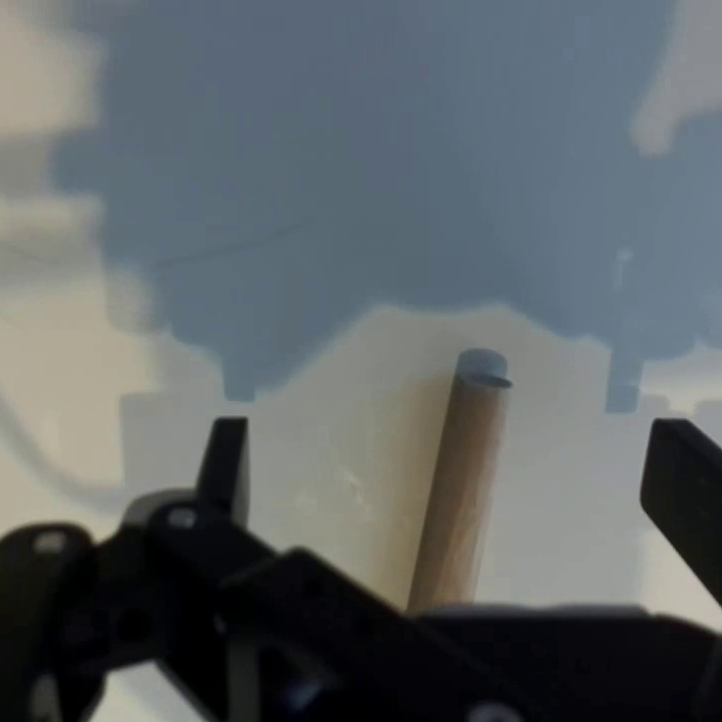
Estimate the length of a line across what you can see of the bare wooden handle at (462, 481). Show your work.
Real span ≈ 1.5 cm
Edges: (432, 476), (494, 488)
Span in pixels = √((494 - 432)² + (488 - 476)²) = 63 px
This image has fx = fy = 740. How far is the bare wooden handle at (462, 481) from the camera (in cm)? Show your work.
Depth = focal length × real span / span in pixels = 740 × 1.5 / 63 = 17.6 cm
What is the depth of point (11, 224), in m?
0.171
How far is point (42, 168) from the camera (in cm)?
16.8
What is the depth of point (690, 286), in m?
0.172
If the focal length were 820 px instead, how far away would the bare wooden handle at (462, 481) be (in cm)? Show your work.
Depth = focal length × real span / span in pixels = 820 × 1.5 / 63 = 19.5 cm
